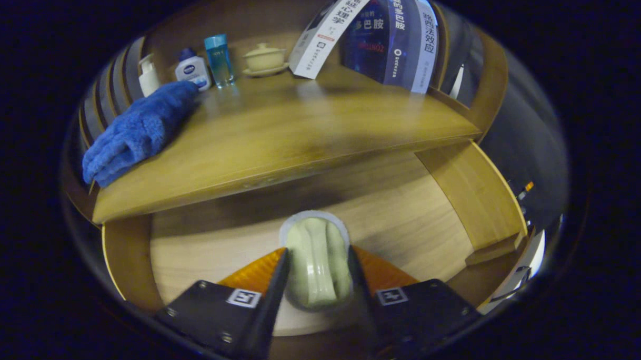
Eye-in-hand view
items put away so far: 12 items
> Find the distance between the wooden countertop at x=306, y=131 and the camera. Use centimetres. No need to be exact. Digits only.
12
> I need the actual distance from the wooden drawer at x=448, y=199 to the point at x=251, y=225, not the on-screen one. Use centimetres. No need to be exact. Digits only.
28
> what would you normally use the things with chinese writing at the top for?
reading
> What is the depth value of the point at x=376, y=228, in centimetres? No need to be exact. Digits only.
19
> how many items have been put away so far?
12 items
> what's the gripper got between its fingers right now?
a pale green, glossy object
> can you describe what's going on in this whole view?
a fisheye view looks down at a wooden surface with an open drawer below it, and a two-fingered gripper reaching in from the bottom. on top there's a blue fluffy cloth, a few bottles, a small lidded cup on a saucer and some books with chinese writing. the area around the edges is dark.
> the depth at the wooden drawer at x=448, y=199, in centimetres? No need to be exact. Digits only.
21
